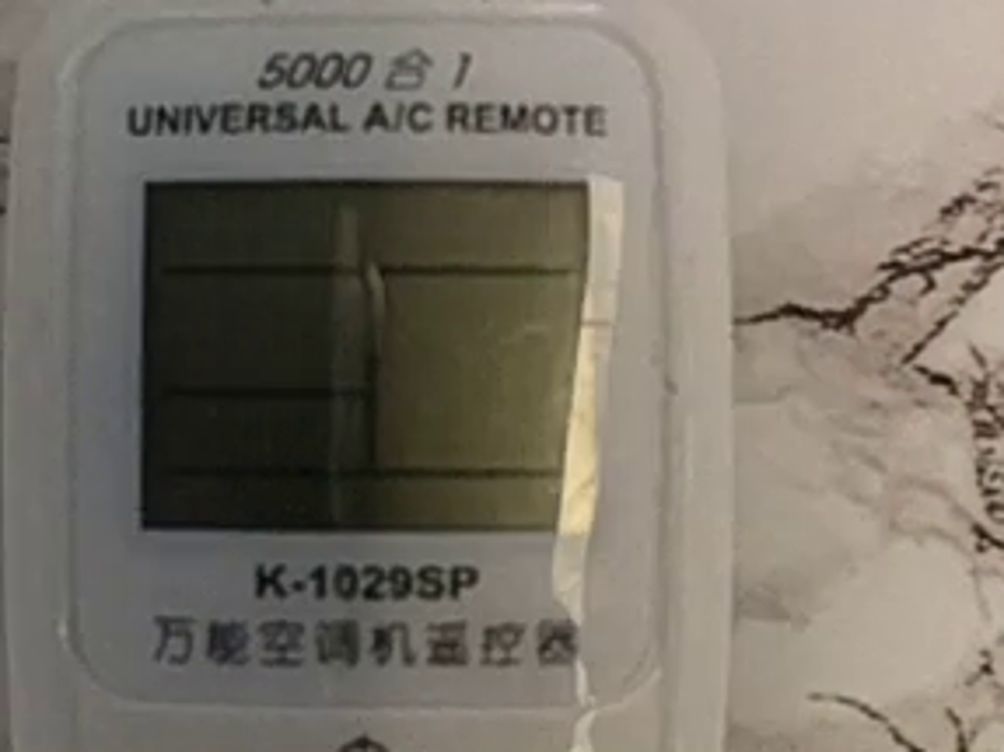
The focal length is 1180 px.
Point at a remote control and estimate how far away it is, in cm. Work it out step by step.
Location: (372, 320)
Edge pixels: (8, 577), (725, 577)
Size in pixels = 725 − 8 = 717 px
Real size ≈ 4.8 cm
Depth = focal length × real size / size in pixels = 1180 × 4.8 / 717 = 7.9 cm
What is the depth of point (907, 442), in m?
0.096
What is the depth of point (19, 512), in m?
0.076
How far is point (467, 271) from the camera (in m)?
0.075
